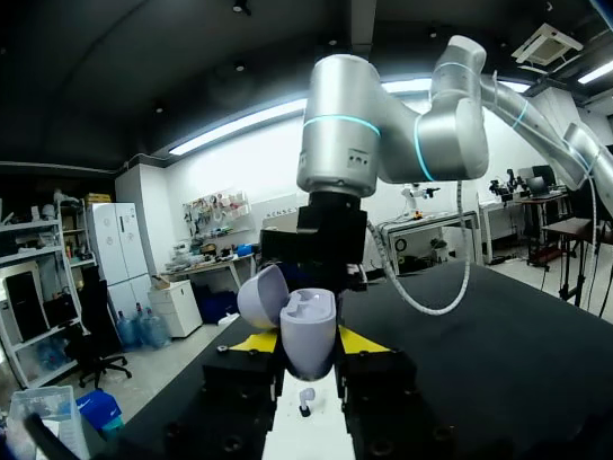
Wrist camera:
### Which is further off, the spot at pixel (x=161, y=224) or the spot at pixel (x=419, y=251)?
The spot at pixel (x=161, y=224) lies farther out.

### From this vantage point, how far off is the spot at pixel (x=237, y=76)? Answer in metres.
It's about 2.71 m away.

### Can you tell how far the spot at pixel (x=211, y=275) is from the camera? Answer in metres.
About 3.12 m.

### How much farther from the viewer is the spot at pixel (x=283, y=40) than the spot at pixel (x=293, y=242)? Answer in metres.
Looks like 2.03 m.

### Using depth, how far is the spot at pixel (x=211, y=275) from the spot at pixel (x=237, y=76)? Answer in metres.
It comes to 2.83 m.

